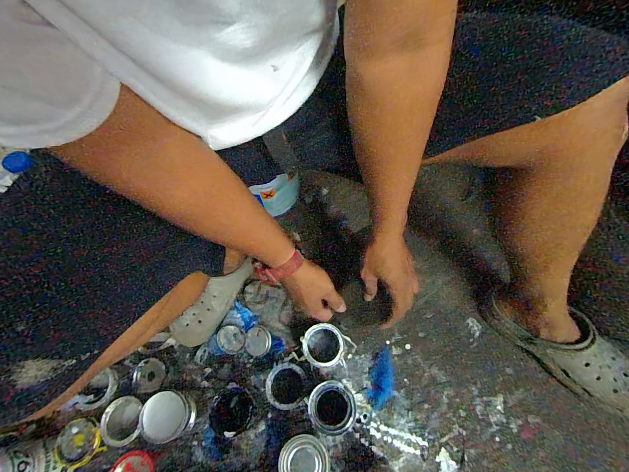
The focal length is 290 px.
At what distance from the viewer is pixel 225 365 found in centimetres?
59.8

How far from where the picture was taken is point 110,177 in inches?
9.86

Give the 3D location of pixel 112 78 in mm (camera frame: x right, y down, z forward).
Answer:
(-138, -107, 198)

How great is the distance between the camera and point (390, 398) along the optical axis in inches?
22.58

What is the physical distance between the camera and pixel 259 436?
1.805 feet

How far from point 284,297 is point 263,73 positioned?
0.45 meters

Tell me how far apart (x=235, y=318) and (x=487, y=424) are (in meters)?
0.53

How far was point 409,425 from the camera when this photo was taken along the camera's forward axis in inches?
21.75

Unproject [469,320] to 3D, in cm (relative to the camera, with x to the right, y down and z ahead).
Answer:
(32.0, 17.5, 59.9)

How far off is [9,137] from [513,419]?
2.526ft

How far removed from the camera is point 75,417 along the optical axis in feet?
1.68

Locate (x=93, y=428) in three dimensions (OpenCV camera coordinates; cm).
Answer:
(-38.6, 33.5, 50.6)

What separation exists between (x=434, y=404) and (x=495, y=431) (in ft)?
0.36

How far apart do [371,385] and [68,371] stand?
51.2cm

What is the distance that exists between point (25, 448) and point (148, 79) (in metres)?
0.59

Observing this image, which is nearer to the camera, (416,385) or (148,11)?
(148,11)

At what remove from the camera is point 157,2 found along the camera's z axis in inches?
7.44

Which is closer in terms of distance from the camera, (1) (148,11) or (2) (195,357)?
(1) (148,11)

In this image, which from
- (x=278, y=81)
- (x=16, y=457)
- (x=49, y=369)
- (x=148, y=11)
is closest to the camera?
(x=148, y=11)

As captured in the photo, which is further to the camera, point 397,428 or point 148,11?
point 397,428

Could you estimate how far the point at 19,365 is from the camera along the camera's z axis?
0.20 m

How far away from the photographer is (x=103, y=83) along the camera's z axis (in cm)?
19.3

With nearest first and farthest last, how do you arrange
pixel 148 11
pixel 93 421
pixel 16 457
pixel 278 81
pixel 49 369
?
pixel 148 11, pixel 49 369, pixel 278 81, pixel 16 457, pixel 93 421
